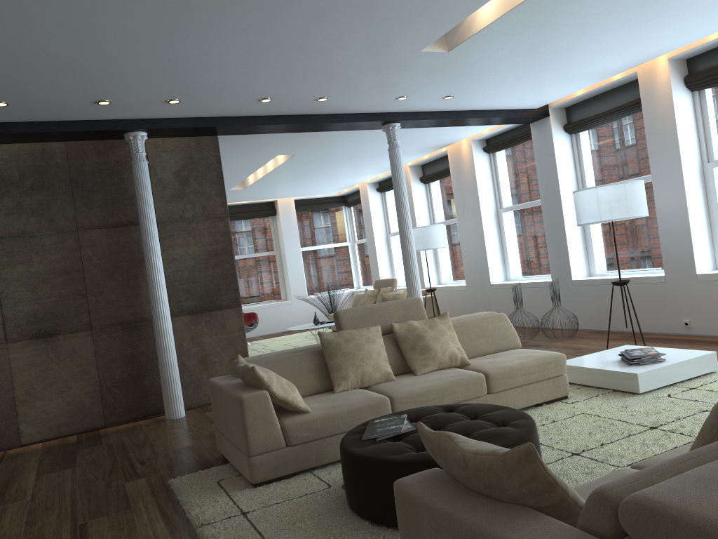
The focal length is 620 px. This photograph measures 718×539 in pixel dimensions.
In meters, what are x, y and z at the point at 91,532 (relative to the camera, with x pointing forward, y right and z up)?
(3.48, -1.50, -1.47)

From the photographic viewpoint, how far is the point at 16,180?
602 centimetres

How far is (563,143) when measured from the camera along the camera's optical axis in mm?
8396

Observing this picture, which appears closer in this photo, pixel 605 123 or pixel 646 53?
pixel 646 53

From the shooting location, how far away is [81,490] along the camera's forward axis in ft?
14.0

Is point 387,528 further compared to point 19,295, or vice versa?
point 19,295

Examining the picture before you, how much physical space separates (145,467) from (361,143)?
5.66 meters

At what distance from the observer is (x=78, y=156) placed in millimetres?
6267

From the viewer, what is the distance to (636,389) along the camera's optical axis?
4.66 metres

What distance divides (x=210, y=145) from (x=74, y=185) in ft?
4.77

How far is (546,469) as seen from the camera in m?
1.57

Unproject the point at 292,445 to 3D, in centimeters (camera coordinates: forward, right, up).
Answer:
(388, -41, -110)

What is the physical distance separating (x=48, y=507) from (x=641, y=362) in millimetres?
4396

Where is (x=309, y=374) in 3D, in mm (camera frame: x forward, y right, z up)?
(4531, -360, -764)

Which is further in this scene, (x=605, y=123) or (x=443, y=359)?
(x=605, y=123)

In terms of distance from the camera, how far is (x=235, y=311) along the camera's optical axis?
685 cm

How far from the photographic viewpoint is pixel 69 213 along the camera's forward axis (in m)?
6.20

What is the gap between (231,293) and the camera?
684cm

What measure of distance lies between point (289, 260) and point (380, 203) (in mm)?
2486

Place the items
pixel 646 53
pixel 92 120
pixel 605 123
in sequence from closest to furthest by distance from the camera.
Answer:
pixel 92 120 → pixel 646 53 → pixel 605 123

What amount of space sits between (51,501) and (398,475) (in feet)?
8.63

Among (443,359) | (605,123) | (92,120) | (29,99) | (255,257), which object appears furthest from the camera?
(255,257)

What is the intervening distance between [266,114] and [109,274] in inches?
91.3
